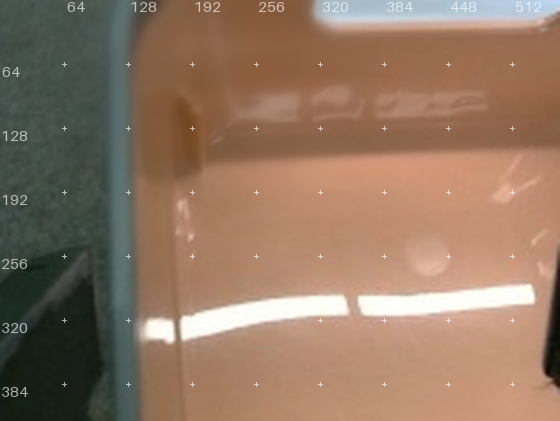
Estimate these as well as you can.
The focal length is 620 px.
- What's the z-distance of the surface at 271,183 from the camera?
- Approximately 23 cm.
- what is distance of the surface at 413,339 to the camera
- Approximately 21 cm.
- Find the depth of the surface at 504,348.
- Approximately 21 cm.
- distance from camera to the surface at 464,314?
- Approximately 22 cm.
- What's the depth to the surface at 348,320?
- Approximately 21 cm.
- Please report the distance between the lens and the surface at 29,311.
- Approximately 8 cm.
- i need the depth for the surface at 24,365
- Approximately 7 cm.
